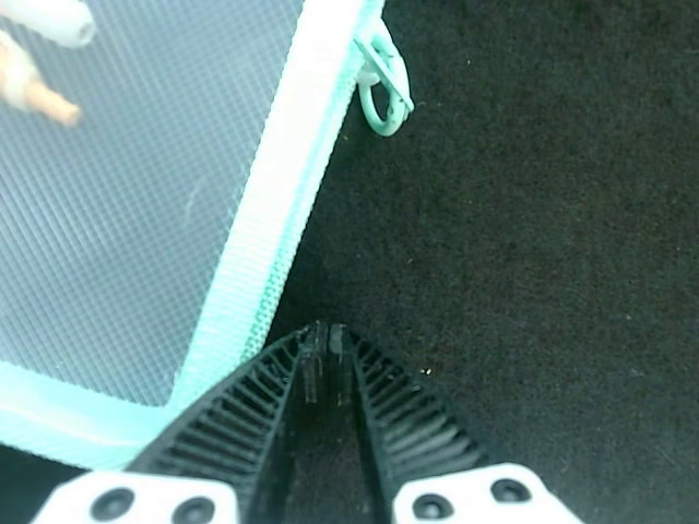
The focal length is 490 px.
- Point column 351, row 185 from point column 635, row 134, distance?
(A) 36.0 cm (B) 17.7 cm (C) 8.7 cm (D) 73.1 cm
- (C) 8.7 cm
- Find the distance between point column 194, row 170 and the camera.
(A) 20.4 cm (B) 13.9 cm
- (B) 13.9 cm
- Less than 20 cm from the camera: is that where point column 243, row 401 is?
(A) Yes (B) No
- (A) Yes
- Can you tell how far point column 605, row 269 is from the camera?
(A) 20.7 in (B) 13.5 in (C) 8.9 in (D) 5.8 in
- (D) 5.8 in
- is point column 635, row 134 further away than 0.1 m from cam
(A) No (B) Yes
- (B) Yes
